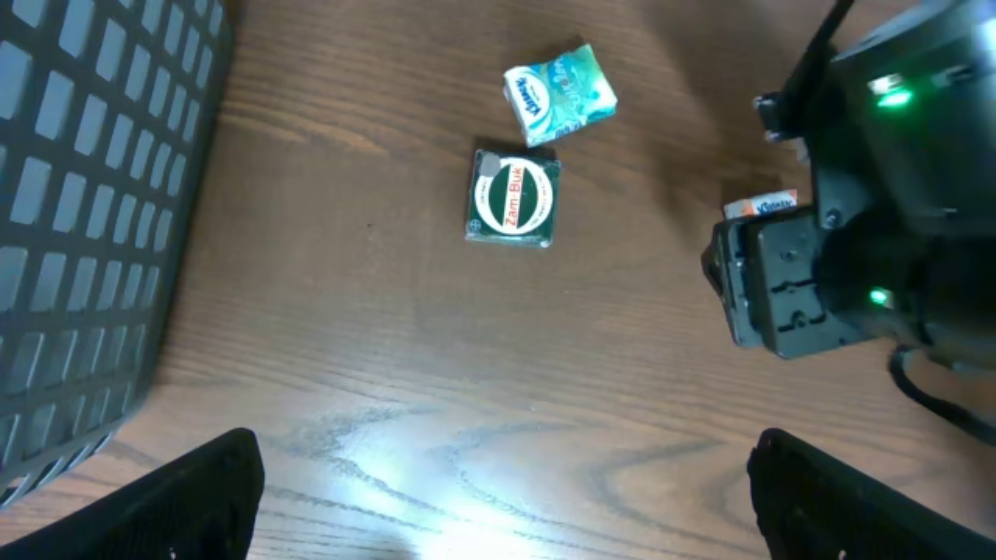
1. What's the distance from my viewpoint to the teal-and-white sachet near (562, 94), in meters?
0.358
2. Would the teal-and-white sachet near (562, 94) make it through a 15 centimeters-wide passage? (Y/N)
Y
